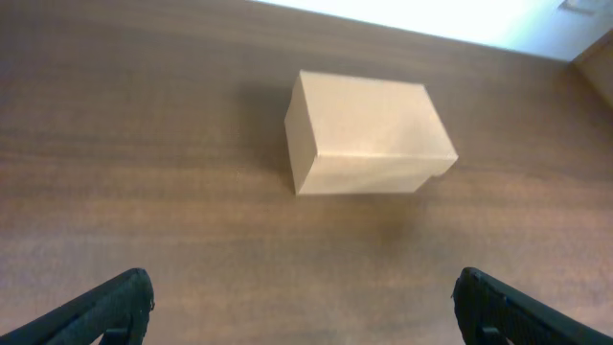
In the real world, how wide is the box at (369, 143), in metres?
about 0.219 m
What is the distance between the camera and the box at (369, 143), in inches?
about 14.7 in
